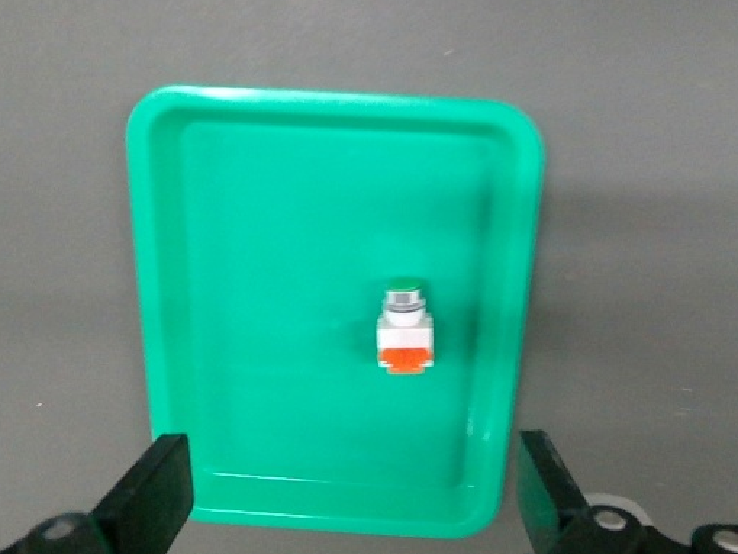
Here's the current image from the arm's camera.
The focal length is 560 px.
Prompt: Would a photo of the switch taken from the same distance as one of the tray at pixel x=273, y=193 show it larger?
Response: No

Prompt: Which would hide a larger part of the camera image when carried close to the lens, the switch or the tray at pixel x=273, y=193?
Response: The tray

